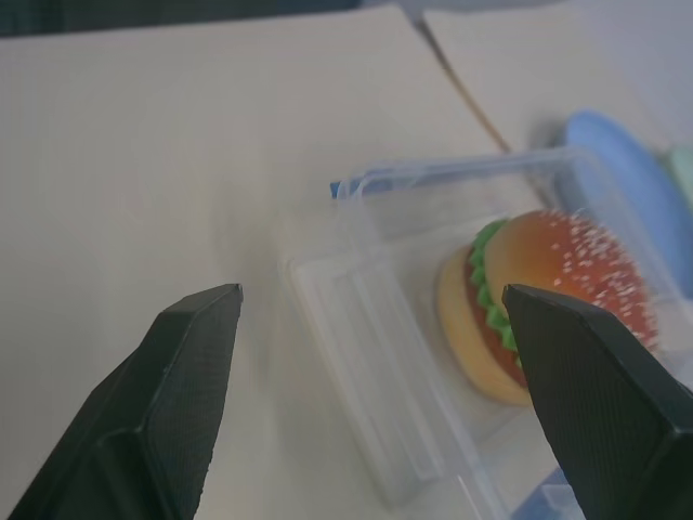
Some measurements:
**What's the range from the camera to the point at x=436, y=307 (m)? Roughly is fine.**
0.22 metres

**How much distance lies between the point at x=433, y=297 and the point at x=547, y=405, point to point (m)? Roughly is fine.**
0.14 metres

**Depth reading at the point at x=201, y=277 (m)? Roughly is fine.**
0.19 metres

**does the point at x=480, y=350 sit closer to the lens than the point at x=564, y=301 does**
No

